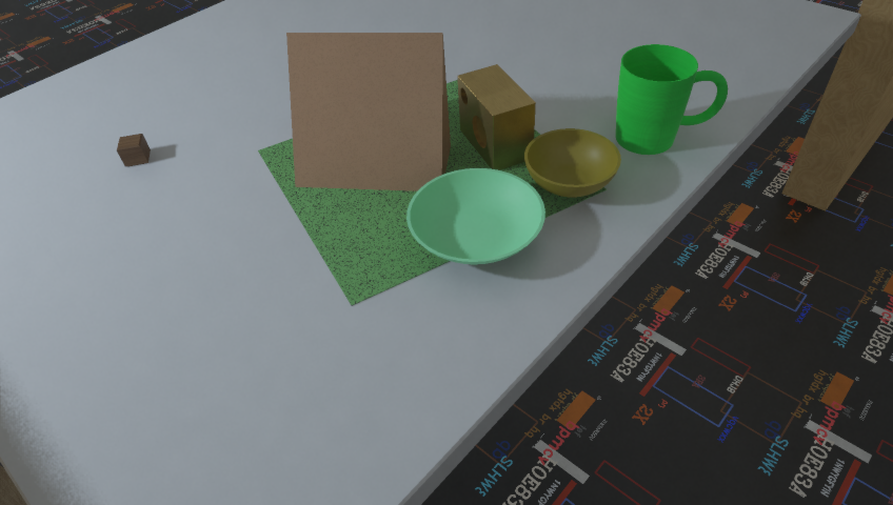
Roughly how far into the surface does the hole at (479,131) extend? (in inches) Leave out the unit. 0.2
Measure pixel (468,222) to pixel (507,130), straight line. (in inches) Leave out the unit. 4.0
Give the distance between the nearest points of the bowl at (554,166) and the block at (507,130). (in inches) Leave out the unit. 0.2
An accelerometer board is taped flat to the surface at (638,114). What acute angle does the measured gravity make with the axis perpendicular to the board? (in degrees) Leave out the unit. 86
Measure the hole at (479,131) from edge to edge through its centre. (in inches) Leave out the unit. 1.3
